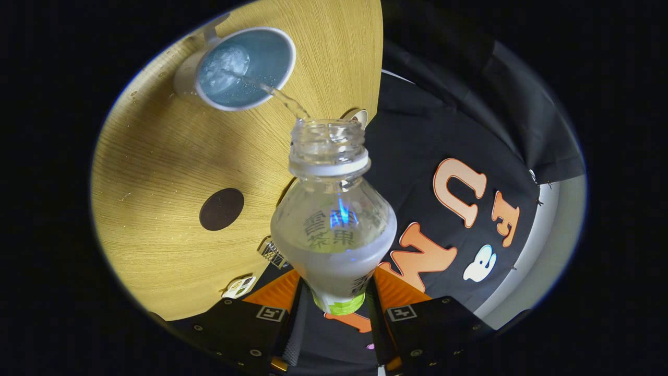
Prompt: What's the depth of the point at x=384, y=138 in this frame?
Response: Its depth is about 71.9cm.

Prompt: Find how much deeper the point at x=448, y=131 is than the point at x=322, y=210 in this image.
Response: Depth difference is 63.9cm.

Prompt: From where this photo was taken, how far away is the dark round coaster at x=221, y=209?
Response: Somewhere near 25.1cm.

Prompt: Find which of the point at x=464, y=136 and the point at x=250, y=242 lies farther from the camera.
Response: Looks like the point at x=464, y=136.

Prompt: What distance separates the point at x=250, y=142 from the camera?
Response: Roughly 22.1cm.

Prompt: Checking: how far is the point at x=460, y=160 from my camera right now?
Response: 68.0cm.

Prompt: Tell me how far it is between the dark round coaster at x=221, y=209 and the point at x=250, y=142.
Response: They're about 14.4cm apart.

